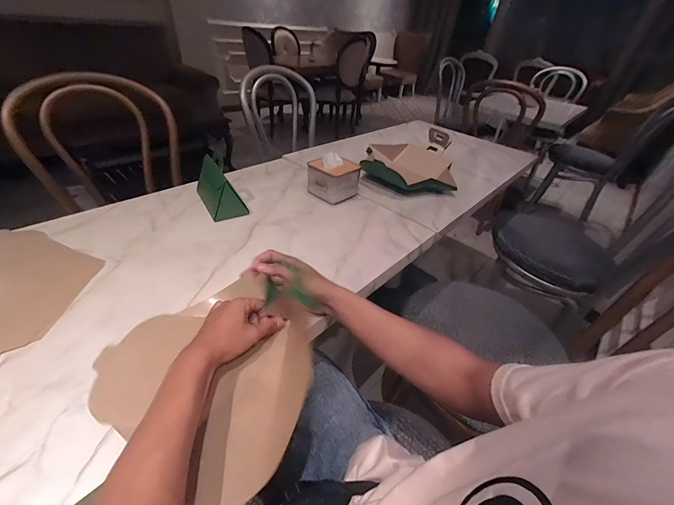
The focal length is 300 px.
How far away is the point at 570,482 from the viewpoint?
208 mm

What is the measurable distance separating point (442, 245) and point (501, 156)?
72.7cm

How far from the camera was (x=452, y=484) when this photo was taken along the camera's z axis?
31.4 centimetres

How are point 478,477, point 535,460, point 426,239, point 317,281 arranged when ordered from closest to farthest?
point 535,460 < point 478,477 < point 317,281 < point 426,239

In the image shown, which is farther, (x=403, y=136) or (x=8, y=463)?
(x=403, y=136)

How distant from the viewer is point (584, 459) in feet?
0.703

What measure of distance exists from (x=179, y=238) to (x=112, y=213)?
0.653 ft

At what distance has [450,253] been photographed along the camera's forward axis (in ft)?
6.038

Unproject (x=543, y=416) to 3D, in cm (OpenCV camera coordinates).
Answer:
(19.2, 15.2, 28.0)

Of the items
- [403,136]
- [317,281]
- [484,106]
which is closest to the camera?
[317,281]

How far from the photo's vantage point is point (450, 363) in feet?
1.364

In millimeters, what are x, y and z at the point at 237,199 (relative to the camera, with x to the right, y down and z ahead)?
(-226, -120, 680)

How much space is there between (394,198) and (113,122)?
7.096 ft

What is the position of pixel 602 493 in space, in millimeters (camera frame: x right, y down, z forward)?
(168, 152, 190)

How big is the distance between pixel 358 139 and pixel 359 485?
3.601 ft

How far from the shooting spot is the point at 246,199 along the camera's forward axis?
2.578ft

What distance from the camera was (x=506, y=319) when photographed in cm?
83.1

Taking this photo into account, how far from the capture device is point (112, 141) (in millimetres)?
2033

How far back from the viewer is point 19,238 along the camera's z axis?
23.50 inches

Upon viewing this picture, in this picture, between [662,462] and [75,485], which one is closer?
[662,462]

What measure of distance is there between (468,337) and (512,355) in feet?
0.355

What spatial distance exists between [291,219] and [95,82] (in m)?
0.753

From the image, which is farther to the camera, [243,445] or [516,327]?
[516,327]
